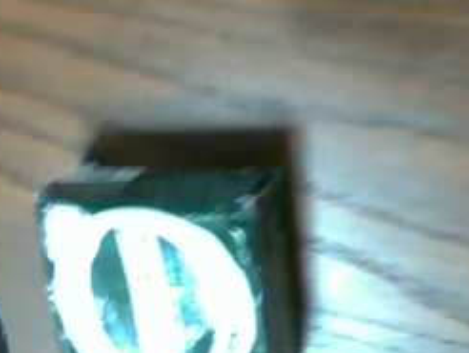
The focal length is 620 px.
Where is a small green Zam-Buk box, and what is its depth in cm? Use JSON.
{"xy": [166, 245], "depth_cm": 15.0}
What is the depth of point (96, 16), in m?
0.17
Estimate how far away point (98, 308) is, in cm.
16.1
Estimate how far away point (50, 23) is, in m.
0.18
